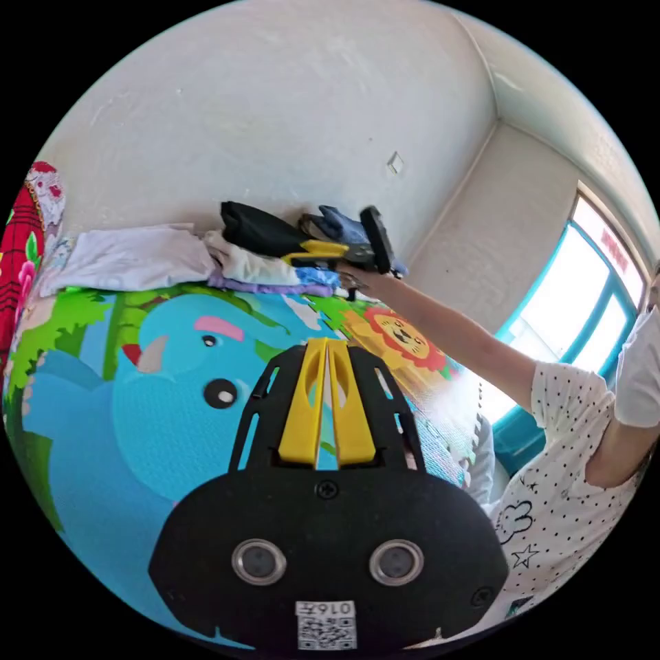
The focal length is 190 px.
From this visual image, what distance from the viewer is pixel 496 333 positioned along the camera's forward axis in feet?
4.105

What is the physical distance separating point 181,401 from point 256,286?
294mm

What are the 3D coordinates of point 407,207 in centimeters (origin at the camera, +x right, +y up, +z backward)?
(45.8, 78.8, -97.9)

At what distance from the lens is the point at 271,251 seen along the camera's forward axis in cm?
38.8

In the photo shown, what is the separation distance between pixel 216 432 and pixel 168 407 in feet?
0.199

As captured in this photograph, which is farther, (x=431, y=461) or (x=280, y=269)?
(x=280, y=269)

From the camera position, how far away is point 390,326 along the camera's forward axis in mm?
630

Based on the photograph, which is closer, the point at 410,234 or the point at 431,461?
the point at 431,461

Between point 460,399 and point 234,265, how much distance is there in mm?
651

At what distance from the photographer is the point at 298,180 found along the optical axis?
54.1cm

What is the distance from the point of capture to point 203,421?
16.5cm

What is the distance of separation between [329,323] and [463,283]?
4.773ft

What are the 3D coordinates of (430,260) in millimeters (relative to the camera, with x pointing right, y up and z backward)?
(838, 657, -1465)

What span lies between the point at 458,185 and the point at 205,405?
6.557 ft

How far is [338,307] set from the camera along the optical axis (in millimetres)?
556

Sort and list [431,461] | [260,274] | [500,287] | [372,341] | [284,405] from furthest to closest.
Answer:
[500,287]
[372,341]
[260,274]
[431,461]
[284,405]

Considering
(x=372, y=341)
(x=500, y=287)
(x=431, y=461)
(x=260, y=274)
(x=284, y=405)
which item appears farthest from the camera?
(x=500, y=287)

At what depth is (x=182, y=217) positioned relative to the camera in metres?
0.398

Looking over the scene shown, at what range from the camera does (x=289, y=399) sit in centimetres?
8.0

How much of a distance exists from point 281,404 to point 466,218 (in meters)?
1.872

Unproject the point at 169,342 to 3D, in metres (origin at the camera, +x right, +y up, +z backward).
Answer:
(-0.222, -0.008, -0.207)

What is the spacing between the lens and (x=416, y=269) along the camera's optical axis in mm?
1555

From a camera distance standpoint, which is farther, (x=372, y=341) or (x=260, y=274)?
(x=372, y=341)
